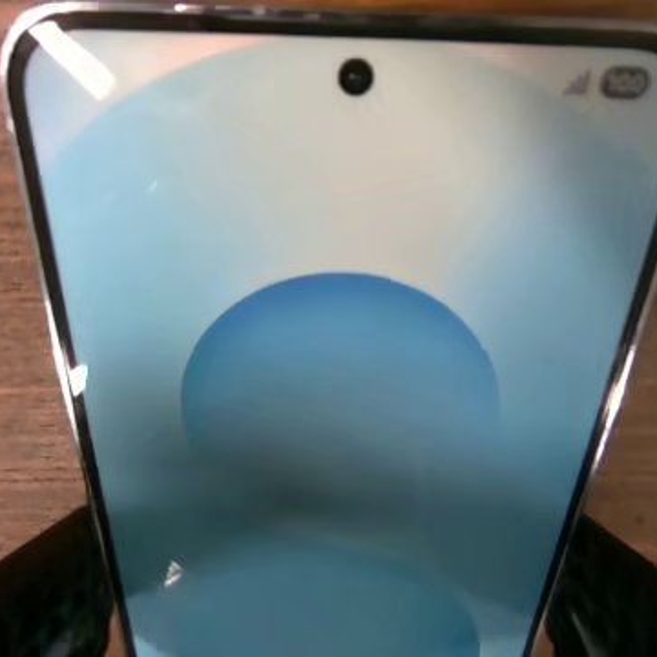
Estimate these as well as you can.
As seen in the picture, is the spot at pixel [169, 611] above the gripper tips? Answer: No.
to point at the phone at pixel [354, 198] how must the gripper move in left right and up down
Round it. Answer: 0cm right; 6cm up.
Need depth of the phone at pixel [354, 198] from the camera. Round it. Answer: 6cm.
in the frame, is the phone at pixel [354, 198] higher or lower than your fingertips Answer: Higher.
